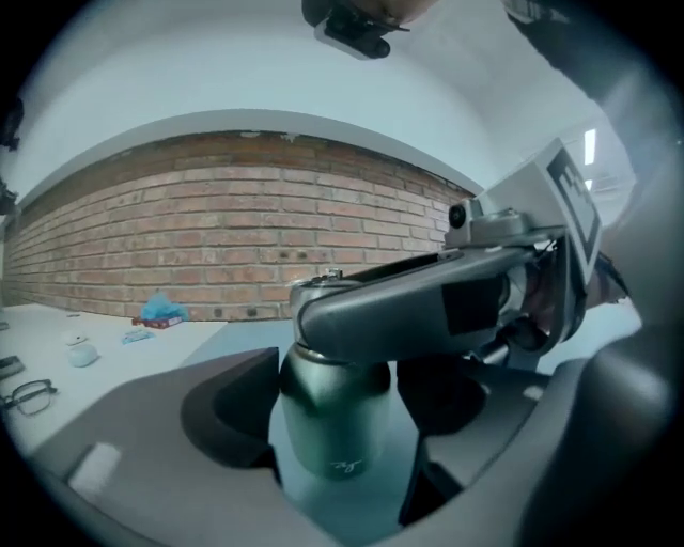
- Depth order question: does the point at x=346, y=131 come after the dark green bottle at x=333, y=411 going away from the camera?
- yes
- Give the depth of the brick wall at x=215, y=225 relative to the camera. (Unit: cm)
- Roughly 41.6 cm.
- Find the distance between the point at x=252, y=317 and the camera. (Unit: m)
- 0.453 m, roughly.
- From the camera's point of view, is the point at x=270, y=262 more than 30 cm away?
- yes
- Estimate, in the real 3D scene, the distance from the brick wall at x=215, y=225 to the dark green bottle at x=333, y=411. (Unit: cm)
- About 56.7 cm, straight-line.
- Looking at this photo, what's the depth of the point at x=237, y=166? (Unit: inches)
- Depth: 17.1 in.
